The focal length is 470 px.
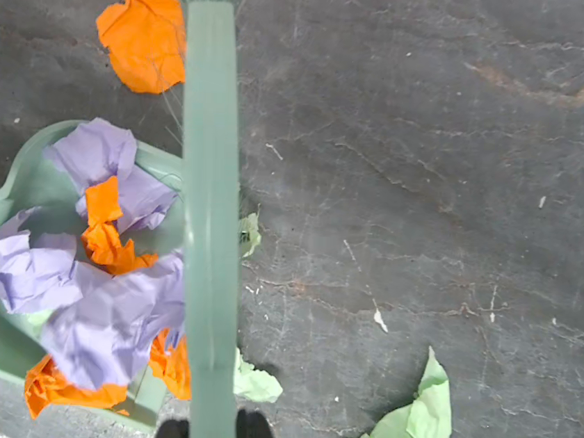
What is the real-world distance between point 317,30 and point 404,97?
3.13 inches

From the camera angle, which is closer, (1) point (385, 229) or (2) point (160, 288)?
(2) point (160, 288)

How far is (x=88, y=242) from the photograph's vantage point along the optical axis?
246 mm

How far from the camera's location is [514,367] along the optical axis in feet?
1.259

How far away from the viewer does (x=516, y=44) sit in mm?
382

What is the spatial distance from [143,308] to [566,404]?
1.075 feet

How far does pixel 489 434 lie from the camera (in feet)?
1.244

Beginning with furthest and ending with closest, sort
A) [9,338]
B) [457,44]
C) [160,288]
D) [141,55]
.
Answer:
[457,44] > [141,55] > [9,338] > [160,288]

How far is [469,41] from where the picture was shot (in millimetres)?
372

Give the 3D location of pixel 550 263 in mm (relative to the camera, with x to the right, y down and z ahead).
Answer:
(186, 28, 391)

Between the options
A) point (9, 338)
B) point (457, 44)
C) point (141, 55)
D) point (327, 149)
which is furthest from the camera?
point (457, 44)

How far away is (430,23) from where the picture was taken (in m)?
0.363

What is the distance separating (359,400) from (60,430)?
0.204m

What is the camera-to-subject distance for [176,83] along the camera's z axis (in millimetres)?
313

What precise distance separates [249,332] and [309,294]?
0.160 feet

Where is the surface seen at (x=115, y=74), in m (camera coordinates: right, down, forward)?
(-0.124, -0.094, 0.302)

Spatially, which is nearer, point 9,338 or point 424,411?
point 9,338

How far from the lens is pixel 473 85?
1.223 feet

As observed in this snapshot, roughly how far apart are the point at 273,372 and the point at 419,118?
0.202 m

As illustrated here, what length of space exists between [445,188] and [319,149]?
99 mm

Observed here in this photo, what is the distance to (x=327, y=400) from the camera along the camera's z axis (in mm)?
347

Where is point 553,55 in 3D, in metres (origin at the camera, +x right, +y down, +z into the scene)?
(0.195, -0.120, 0.390)

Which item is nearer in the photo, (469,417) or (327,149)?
(327,149)
